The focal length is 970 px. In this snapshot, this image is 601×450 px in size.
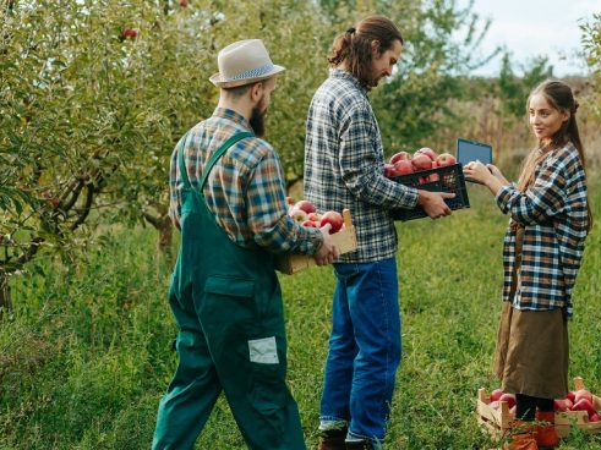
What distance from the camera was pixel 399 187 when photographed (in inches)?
171

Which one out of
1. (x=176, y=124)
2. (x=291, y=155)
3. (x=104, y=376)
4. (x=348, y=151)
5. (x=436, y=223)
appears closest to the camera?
(x=348, y=151)

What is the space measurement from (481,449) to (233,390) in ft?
5.17

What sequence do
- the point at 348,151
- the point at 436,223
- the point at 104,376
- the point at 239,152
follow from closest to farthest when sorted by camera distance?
the point at 239,152
the point at 348,151
the point at 104,376
the point at 436,223

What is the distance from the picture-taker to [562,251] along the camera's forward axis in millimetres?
4392

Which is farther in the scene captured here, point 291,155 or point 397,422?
point 291,155

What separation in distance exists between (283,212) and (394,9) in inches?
465

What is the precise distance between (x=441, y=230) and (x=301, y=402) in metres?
6.80

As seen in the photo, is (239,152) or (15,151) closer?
(239,152)

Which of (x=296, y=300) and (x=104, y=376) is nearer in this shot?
(x=104, y=376)

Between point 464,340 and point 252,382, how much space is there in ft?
9.69

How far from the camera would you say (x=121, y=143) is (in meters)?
5.99

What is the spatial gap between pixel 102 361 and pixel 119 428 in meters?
0.80

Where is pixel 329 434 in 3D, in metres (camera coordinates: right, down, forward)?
(0.14, 1.01, 4.70)

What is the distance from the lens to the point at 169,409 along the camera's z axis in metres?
3.79

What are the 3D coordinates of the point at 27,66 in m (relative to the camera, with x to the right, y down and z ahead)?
(-1.43, -0.83, 5.13)

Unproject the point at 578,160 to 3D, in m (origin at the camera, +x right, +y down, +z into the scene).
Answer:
(1.27, -0.29, 4.45)

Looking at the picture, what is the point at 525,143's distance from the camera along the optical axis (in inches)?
761

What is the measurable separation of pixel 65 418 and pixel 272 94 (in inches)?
227

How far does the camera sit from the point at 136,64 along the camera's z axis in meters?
6.55

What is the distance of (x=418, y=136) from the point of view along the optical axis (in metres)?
14.7

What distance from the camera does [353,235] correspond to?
4.01 meters

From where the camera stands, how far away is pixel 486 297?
7.79 m
